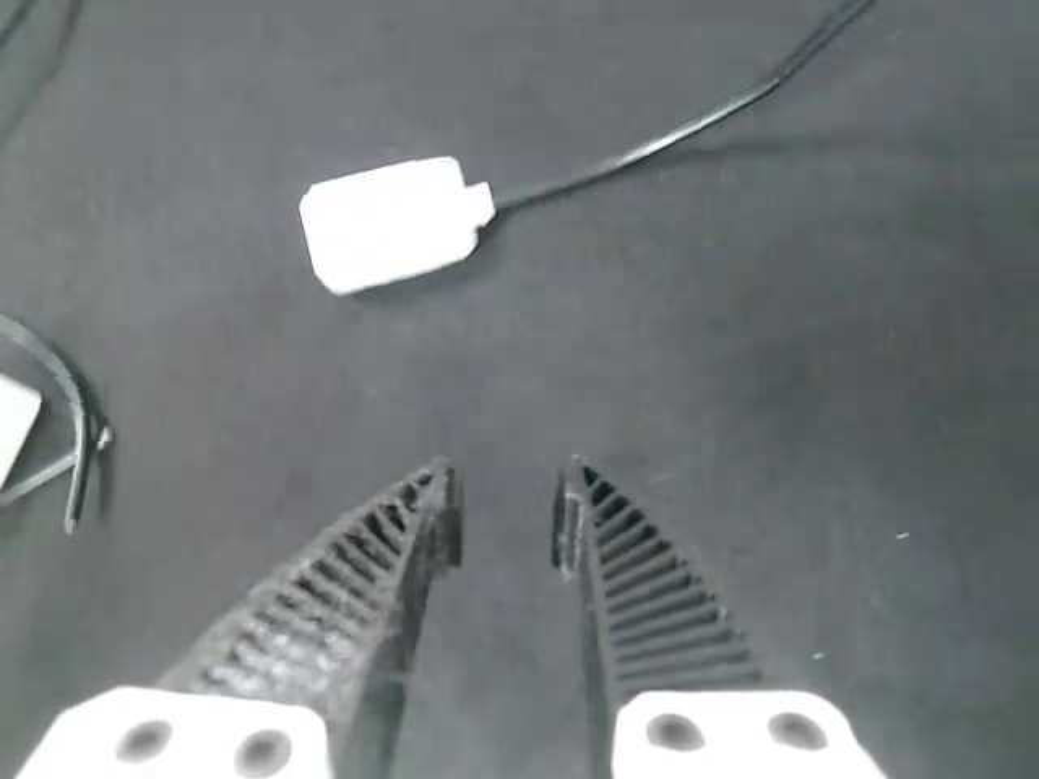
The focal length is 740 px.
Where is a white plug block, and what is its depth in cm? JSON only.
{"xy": [395, 223], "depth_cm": 22.4}
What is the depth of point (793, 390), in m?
0.214
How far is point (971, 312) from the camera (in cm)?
20.8
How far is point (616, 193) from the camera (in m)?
0.231
